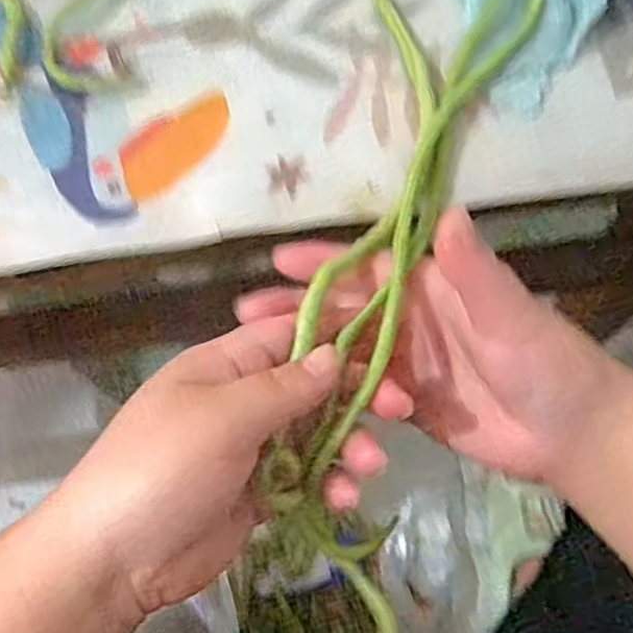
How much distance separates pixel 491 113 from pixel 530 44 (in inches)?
1.64

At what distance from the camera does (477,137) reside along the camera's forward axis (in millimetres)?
336

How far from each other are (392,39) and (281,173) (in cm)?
9.1

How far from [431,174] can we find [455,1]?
0.104 m

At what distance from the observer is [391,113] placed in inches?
13.46

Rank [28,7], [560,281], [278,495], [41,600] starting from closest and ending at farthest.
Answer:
[41,600], [278,495], [28,7], [560,281]

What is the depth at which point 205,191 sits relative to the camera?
0.320 meters

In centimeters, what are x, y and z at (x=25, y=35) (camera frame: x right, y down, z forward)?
(-14.2, -13.7, 34.4)

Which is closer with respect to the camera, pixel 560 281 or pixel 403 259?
pixel 403 259

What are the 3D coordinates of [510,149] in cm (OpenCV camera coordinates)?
(8.7, -7.6, 33.8)

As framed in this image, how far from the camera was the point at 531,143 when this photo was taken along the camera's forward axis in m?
0.341

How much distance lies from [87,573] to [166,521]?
0.091ft

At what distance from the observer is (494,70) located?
1.133ft

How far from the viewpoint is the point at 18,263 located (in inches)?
12.09

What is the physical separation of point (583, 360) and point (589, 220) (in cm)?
30.9

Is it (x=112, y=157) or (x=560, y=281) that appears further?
(x=560, y=281)

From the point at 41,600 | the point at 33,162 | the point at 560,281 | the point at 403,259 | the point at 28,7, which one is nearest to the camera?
the point at 41,600

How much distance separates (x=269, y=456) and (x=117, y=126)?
6.80 inches

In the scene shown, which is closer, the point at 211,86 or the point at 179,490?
the point at 179,490

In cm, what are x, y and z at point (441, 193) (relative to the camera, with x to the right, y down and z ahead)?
(5.4, -5.3, 31.9)

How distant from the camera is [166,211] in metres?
0.315

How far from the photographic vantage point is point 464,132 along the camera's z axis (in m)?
0.334

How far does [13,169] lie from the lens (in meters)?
0.321
